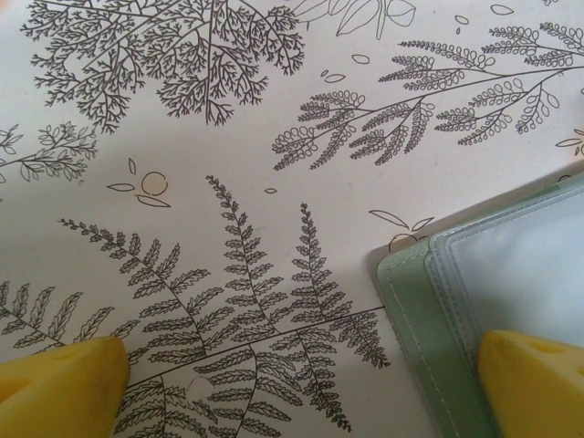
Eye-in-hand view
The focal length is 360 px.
sensor-to-pixel (19, 132) distance: 10.4 centimeters
pixel (140, 213) depth: 10.1 centimeters
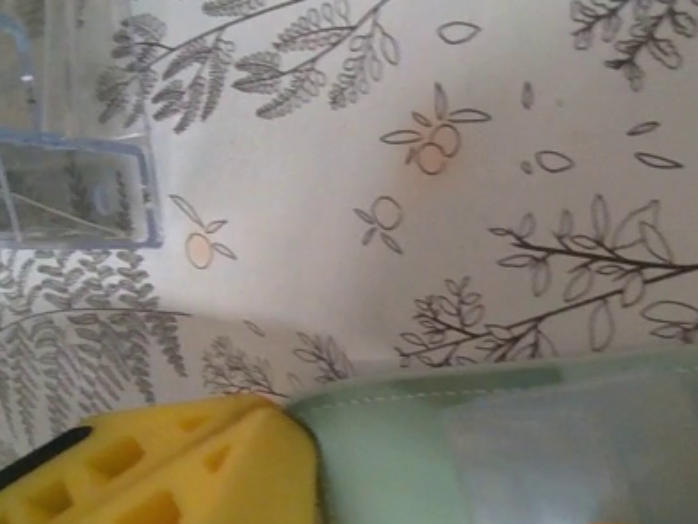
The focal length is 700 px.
sensor-to-pixel (586, 49) distance: 8.9 centimeters
pixel (250, 271) depth: 14.1 centimeters
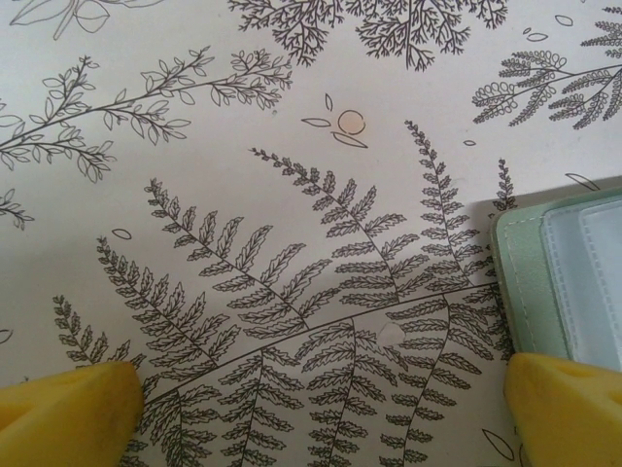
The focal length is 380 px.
sensor-to-pixel (355, 225) distance: 10.1 centimeters
pixel (425, 252) depth: 10.1 centimeters
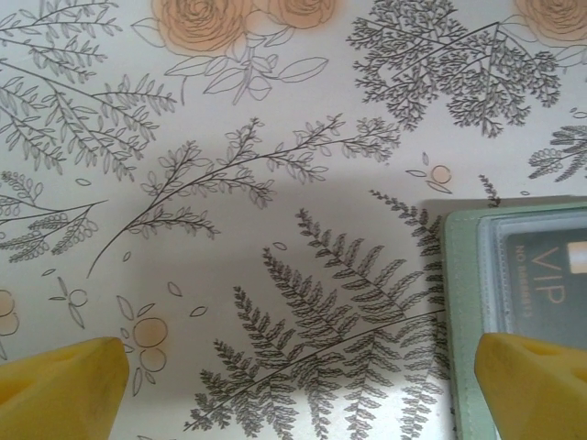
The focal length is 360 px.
sensor-to-pixel (561, 124) distance: 14.0 centimeters
pixel (28, 162) depth: 13.8 centimeters
